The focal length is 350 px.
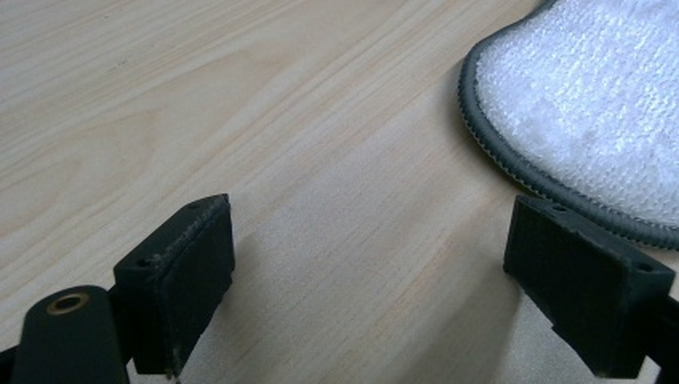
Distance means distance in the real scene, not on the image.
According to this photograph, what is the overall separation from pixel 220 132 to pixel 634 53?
0.541 ft

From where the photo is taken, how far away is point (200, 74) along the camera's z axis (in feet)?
0.460

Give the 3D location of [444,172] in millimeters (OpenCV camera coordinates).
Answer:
(36, -7, 119)

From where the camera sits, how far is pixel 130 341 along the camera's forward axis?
0.062 metres

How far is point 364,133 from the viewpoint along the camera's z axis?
127 millimetres

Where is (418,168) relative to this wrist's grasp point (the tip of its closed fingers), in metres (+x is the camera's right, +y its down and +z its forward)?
(0.018, -0.016, 0.006)

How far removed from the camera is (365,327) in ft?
0.316

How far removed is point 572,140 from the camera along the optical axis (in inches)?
4.66

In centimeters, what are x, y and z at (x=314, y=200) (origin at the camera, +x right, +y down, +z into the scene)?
(-0.8, 0.3, 11.4)

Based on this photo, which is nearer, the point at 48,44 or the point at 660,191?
the point at 660,191

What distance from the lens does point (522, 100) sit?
0.415 ft

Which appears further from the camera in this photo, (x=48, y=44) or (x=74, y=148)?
(x=48, y=44)

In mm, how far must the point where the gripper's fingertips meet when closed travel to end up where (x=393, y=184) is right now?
13

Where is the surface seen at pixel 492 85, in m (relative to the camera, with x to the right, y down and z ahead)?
(0.057, -0.040, 0.130)

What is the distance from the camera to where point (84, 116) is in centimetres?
13.0

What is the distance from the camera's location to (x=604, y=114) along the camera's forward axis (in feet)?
0.405

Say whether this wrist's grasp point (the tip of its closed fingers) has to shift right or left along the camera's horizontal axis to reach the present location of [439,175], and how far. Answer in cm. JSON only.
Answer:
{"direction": "right", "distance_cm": 2.4}

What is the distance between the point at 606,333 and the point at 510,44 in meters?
0.116

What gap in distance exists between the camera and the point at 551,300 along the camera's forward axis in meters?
0.076

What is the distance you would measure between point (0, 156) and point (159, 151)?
0.056 m

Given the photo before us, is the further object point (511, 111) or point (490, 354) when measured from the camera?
point (511, 111)

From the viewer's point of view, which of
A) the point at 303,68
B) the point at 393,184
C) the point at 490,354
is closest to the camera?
the point at 490,354

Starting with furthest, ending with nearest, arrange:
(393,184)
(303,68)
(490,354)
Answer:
(303,68)
(393,184)
(490,354)

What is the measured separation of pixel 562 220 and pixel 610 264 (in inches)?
0.58

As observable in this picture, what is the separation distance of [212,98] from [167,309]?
0.095 meters

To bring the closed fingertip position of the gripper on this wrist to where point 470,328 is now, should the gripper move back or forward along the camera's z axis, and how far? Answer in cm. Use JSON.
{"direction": "back", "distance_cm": 1.7}

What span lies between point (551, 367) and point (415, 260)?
44mm
